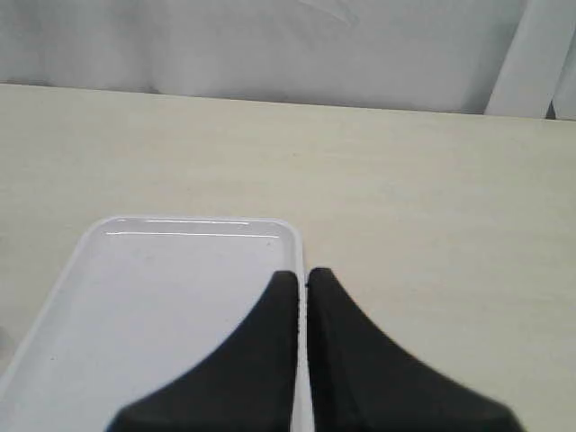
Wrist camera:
The range from the camera to the spot at (x=443, y=253) is 41.2 centimeters.
Checking the spot at (x=439, y=379) against the spot at (x=296, y=112), the farther from the camera turns out to be the spot at (x=296, y=112).
Ranking the spot at (x=73, y=181) and the spot at (x=205, y=107) by depth, the farther comes out as the spot at (x=205, y=107).
